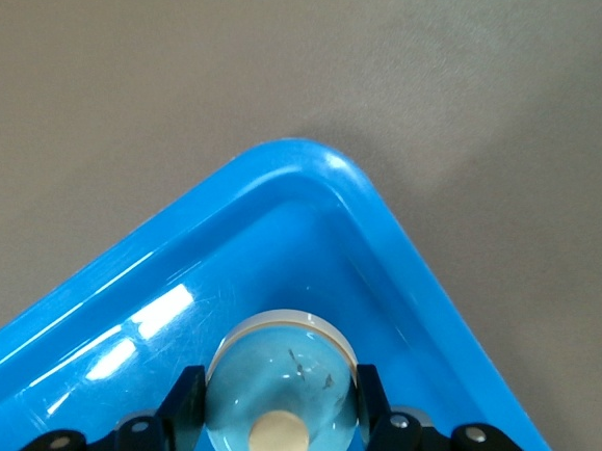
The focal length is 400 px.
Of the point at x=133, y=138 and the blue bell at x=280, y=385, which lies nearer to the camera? blue bell at x=280, y=385
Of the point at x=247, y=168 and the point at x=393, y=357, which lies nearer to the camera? point at x=247, y=168
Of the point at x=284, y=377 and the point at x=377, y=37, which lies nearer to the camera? point at x=284, y=377
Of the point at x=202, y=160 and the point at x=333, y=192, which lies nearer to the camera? point at x=333, y=192
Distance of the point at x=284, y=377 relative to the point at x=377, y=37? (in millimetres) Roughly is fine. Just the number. 147
